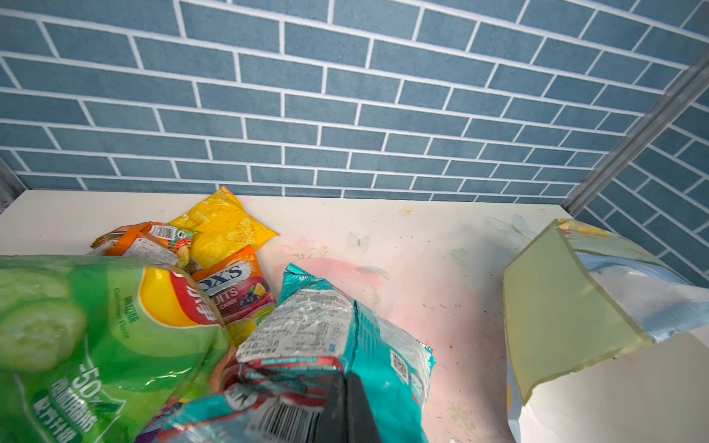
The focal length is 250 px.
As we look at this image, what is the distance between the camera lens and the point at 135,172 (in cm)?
42.3

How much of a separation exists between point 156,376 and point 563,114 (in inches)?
28.55

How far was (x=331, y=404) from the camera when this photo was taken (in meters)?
0.077

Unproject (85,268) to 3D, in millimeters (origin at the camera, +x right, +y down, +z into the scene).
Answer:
(-179, 16, 171)

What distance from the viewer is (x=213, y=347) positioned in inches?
7.87

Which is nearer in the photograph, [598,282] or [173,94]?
[598,282]

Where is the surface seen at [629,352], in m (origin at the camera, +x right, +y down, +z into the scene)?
(0.192, 0.069, 0.167)

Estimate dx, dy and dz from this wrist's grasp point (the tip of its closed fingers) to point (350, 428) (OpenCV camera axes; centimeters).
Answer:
(0.2, -0.4, -2.6)

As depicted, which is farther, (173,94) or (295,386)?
(173,94)

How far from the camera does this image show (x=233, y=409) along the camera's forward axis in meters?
0.078

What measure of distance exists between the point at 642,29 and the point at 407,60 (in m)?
0.397

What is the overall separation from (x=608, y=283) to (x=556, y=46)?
40.5 cm

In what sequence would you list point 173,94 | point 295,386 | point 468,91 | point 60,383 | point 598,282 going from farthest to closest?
point 468,91 → point 173,94 → point 598,282 → point 60,383 → point 295,386

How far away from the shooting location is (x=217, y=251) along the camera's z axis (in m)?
0.343

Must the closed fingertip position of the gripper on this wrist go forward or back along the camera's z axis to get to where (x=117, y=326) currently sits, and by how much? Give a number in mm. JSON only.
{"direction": "forward", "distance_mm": 76}

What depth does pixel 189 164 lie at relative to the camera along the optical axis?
430 millimetres

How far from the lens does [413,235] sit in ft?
1.565

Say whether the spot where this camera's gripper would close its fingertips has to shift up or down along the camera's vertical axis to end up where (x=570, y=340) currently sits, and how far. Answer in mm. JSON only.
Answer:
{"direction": "down", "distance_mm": 23}

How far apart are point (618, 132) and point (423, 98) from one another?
0.492 m

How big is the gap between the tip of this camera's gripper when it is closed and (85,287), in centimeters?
18.3

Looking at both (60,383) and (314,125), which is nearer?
(60,383)

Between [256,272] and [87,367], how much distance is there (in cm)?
18.0

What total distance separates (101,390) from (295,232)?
0.299 metres

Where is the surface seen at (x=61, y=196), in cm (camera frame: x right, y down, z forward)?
(-44.6, -6.8, 39.1)

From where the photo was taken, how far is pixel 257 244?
375mm

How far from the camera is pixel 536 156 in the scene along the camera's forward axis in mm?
557

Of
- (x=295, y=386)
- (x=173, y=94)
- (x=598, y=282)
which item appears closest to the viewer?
(x=295, y=386)
